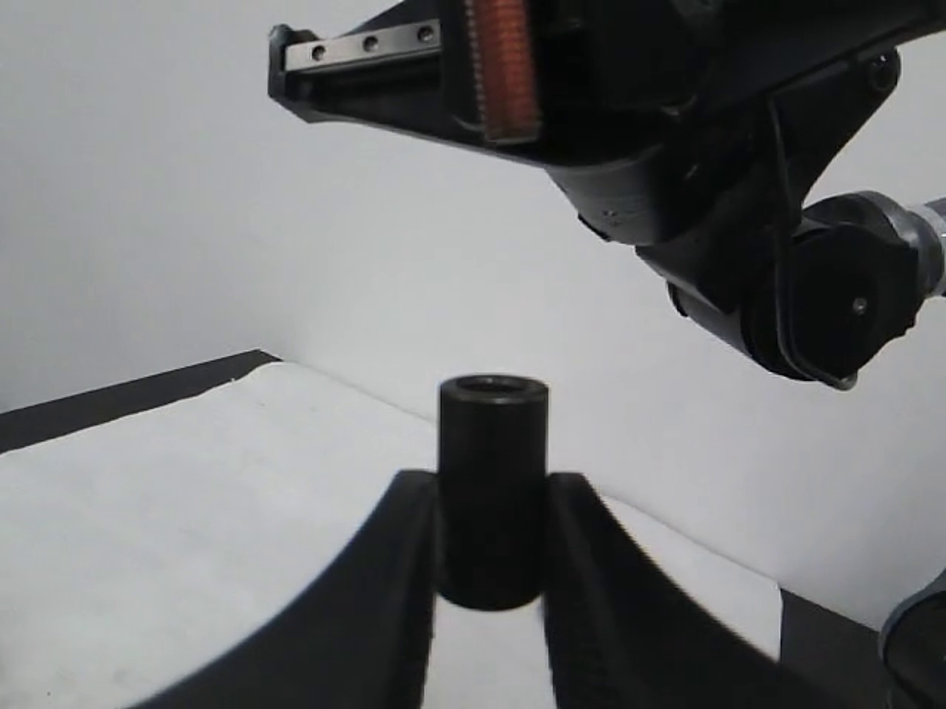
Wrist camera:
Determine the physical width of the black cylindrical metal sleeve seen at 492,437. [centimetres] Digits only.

1.6

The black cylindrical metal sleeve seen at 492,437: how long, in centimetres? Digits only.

3.5

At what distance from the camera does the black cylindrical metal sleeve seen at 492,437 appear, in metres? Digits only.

0.105

